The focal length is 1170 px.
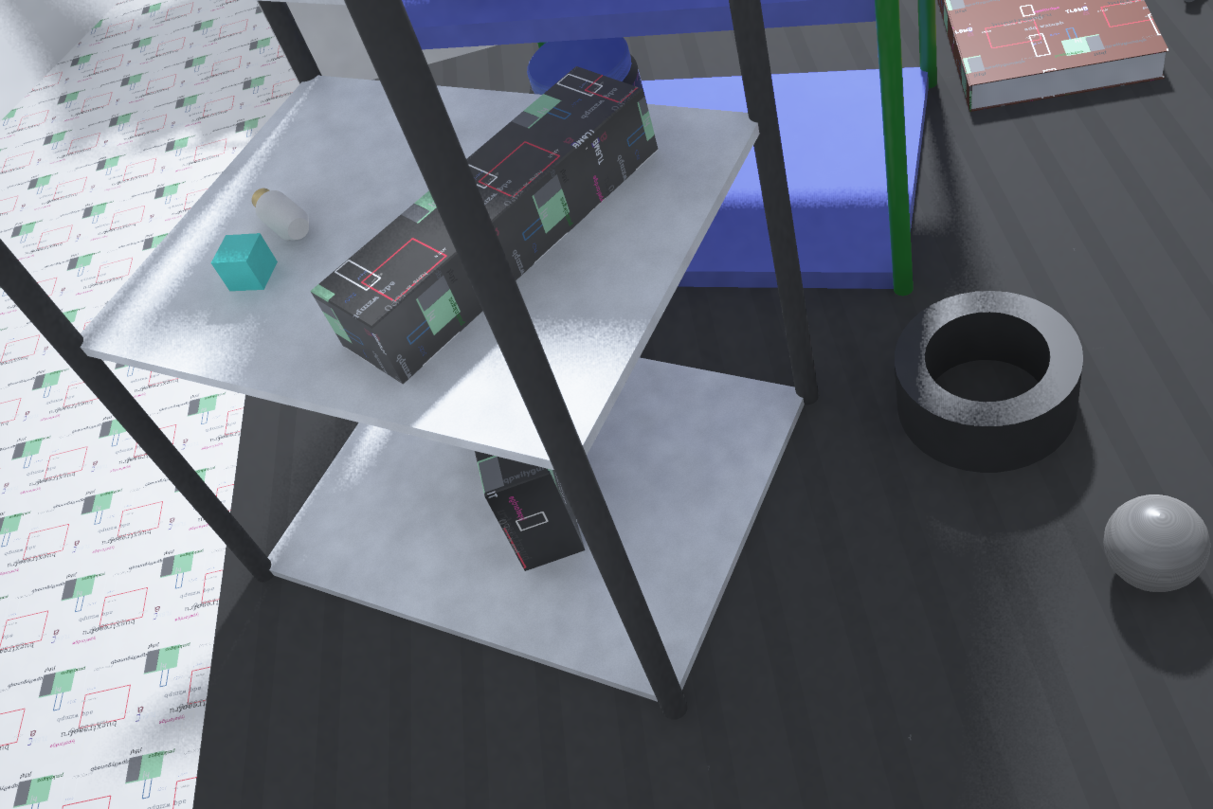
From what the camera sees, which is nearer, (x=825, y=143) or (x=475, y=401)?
(x=475, y=401)

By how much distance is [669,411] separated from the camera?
0.830 meters

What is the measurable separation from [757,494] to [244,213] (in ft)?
1.195

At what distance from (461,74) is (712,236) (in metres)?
0.402

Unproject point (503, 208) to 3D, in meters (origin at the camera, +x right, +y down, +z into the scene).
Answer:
(-0.050, -0.095, 0.571)

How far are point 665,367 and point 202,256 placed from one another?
0.336m

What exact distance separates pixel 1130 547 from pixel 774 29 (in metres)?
0.647

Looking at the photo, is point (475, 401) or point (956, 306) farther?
point (956, 306)

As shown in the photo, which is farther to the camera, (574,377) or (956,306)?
(956,306)

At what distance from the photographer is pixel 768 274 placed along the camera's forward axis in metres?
0.884

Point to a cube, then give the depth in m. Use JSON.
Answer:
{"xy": [244, 261], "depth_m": 0.626}

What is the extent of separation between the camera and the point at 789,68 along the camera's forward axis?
1063mm

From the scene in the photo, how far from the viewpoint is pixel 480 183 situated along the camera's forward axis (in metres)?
0.588

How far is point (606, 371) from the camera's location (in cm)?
54.4

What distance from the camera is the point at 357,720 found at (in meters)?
0.738

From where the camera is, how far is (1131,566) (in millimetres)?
646

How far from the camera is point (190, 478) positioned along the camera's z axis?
740 millimetres

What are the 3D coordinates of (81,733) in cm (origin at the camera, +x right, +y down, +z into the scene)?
(-75.2, 47.2, 168.2)

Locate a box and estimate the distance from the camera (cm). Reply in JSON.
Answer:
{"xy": [526, 207], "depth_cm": 58.1}
